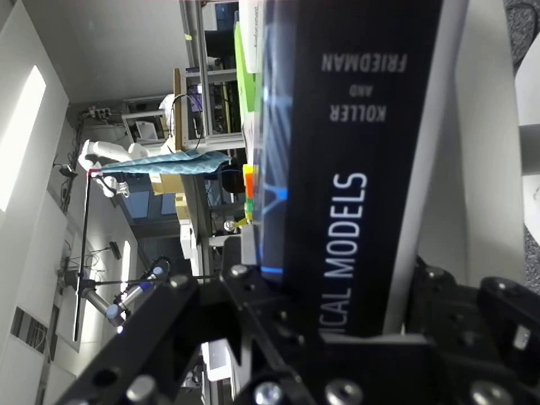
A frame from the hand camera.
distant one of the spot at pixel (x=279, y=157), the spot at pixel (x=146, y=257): the spot at pixel (x=146, y=257)
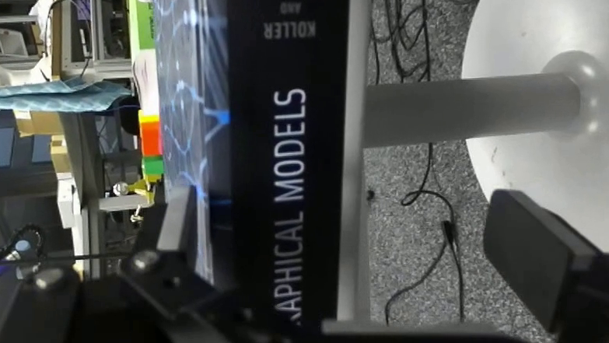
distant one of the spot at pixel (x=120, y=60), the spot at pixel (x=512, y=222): the spot at pixel (x=120, y=60)
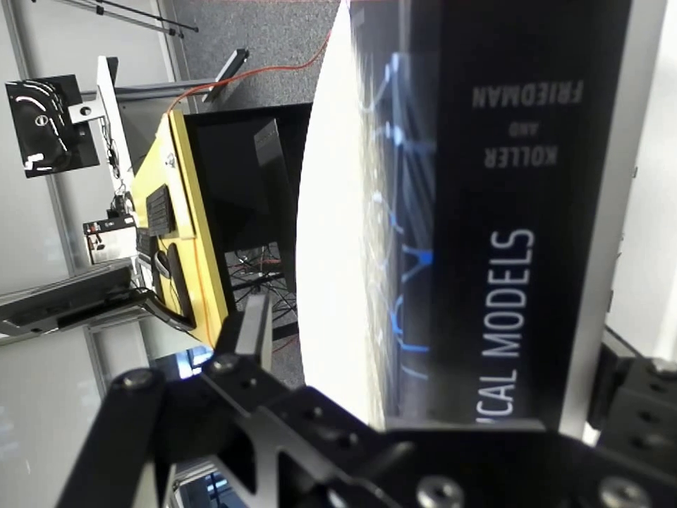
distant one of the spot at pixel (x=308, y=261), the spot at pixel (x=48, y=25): the spot at pixel (x=48, y=25)
